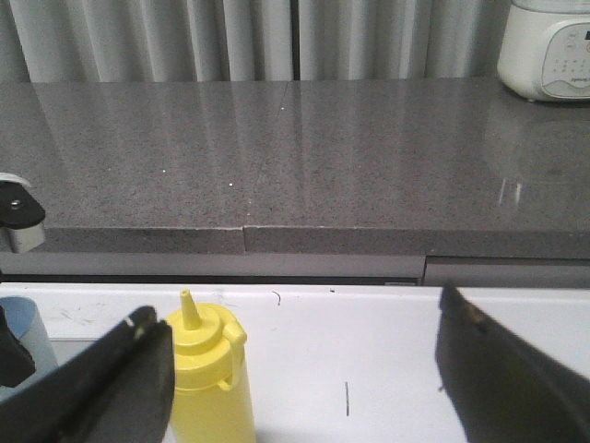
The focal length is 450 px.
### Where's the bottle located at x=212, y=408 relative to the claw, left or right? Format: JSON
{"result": "left"}

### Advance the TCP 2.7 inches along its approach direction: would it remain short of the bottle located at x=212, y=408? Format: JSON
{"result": true}

